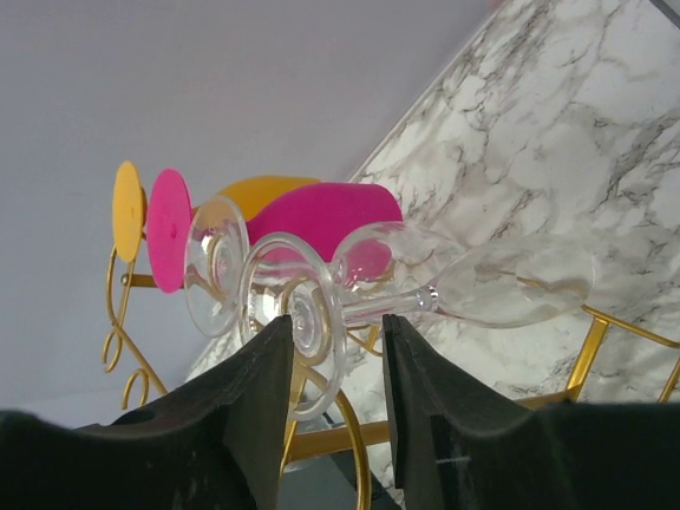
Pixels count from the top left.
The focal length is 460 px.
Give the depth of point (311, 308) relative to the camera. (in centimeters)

16.3 cm

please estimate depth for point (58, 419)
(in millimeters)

990 mm

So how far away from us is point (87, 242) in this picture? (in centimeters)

62.7 cm

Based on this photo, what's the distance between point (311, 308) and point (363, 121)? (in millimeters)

470 mm

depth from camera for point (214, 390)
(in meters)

0.086 m

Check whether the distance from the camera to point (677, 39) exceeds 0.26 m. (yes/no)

yes

